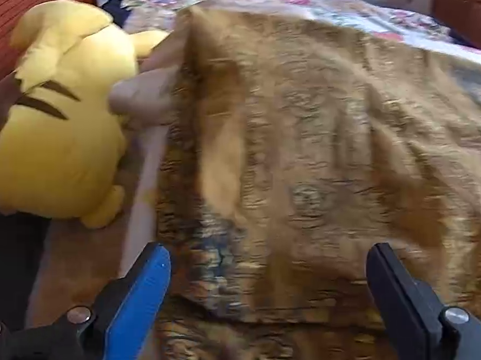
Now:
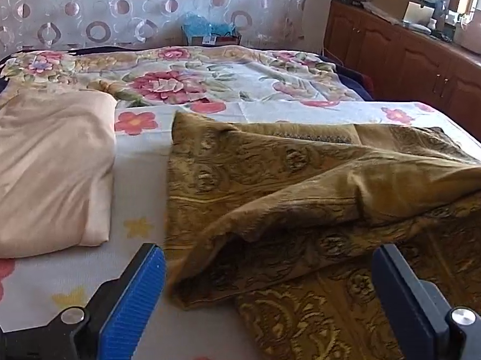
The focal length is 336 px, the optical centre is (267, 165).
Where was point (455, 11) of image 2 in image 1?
out of view
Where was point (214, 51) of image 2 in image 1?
[335, 1]
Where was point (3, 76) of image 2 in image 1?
[124, 6]
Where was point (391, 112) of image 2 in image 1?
out of view
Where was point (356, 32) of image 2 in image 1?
[464, 2]
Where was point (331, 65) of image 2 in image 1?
[445, 29]
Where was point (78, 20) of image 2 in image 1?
out of view
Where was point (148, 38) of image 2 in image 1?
out of view
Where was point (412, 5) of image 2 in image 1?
out of view
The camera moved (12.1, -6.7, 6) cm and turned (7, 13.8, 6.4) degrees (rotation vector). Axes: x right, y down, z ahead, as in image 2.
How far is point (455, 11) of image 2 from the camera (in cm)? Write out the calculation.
Same point in image 1: out of view, so can't triangulate
Depth by eye ≈ 162.4 cm
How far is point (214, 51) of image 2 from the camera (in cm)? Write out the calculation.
Same point in image 1: (335, 1)
Lens distortion: too large to triangulate
Depth by eye ≈ 136.9 cm
